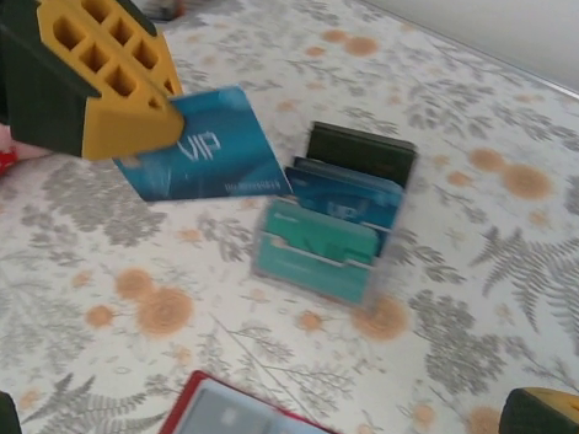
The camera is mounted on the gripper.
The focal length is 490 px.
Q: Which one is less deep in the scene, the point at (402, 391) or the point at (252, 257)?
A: the point at (402, 391)
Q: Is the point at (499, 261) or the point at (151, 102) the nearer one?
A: the point at (151, 102)
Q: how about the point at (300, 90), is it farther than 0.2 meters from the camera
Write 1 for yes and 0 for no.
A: 1
